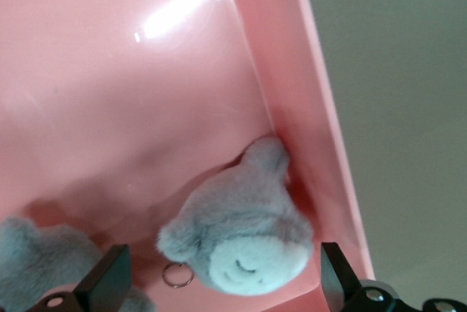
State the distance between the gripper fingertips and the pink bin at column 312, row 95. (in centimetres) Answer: 9.0 centimetres
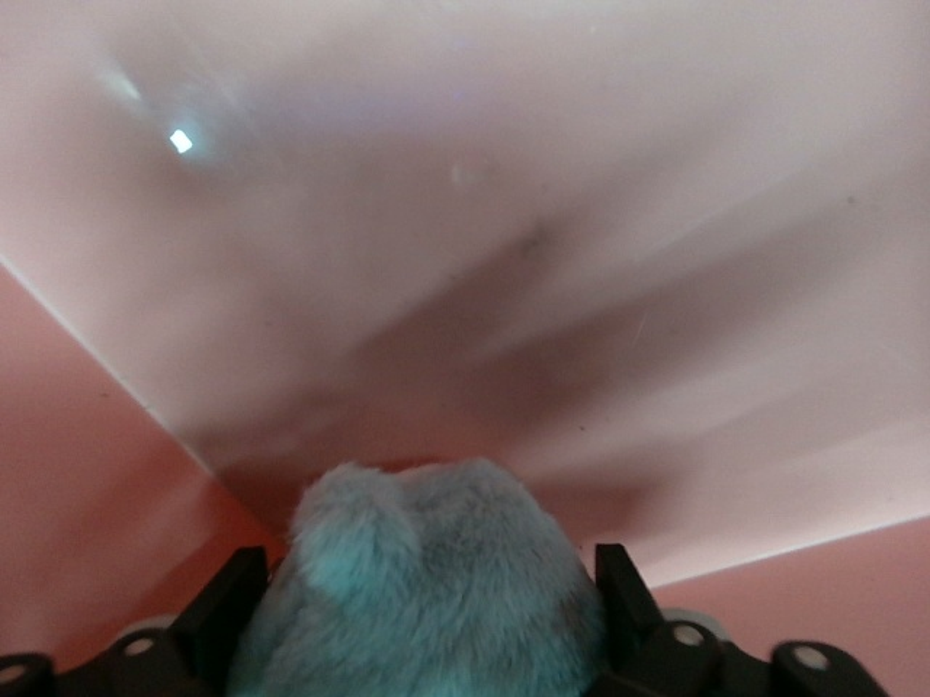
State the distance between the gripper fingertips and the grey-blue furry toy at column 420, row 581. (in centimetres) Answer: 4.3 centimetres
